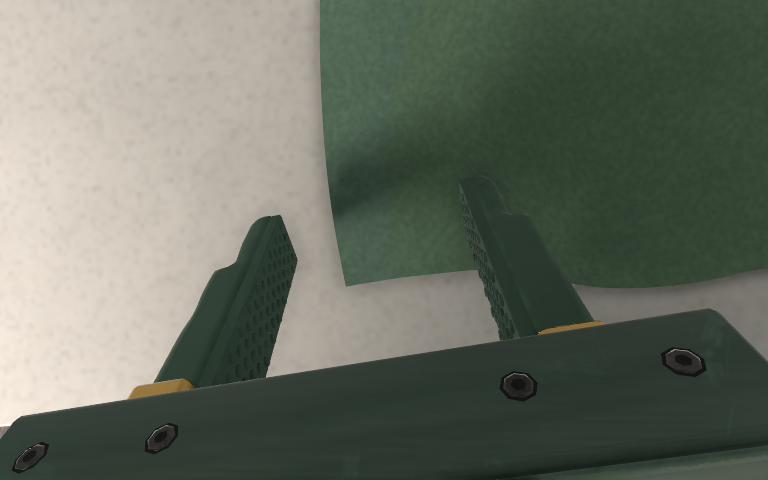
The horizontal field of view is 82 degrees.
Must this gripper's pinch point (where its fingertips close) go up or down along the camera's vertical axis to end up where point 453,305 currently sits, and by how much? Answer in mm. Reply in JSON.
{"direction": "down", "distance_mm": 33}

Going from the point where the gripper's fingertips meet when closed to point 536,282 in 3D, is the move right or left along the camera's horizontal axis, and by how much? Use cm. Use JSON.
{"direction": "right", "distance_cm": 3.6}

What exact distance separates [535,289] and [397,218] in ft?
0.30

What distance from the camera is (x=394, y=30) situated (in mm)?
173

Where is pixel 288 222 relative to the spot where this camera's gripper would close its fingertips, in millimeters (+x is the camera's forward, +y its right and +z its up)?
(32, -37, 1)

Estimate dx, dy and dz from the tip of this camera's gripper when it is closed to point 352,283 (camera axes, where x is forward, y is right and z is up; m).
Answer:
(0.026, -0.009, -0.024)

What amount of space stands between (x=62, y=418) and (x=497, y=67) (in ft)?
0.55

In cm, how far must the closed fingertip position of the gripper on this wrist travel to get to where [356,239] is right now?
2.7

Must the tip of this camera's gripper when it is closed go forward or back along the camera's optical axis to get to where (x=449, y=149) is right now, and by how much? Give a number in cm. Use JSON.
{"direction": "forward", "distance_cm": 2.1}

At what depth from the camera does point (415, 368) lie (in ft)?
0.21

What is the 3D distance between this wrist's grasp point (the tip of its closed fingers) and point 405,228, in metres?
0.03

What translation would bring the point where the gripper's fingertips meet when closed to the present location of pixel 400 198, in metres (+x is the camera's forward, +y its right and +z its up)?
(0.023, 0.010, 0.010)

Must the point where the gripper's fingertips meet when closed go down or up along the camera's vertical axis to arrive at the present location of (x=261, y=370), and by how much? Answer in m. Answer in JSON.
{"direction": "down", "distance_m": 0.039}

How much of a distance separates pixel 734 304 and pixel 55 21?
0.996 feet

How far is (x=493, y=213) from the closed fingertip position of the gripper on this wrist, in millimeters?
47

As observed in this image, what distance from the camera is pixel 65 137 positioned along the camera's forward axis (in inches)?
7.53

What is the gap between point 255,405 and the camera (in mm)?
64

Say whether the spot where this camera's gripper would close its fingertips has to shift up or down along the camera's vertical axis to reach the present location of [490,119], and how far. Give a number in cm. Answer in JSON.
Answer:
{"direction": "up", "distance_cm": 4.1}

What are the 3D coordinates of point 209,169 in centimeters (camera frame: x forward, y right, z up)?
(18.6, -7.4, 3.0)

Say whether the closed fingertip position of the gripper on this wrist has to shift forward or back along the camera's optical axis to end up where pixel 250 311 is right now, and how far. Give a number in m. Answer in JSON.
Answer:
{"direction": "back", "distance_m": 0.042}
